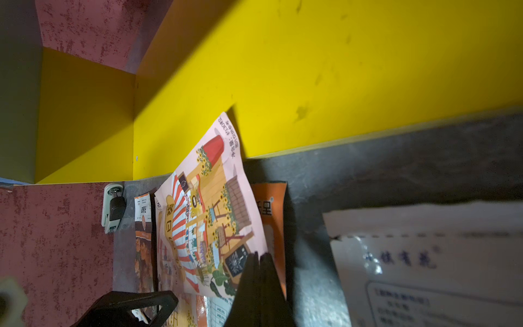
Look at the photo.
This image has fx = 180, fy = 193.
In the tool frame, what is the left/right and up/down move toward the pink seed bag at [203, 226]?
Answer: 1.8 in to the left and 1.1 in down
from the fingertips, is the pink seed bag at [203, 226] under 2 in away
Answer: No
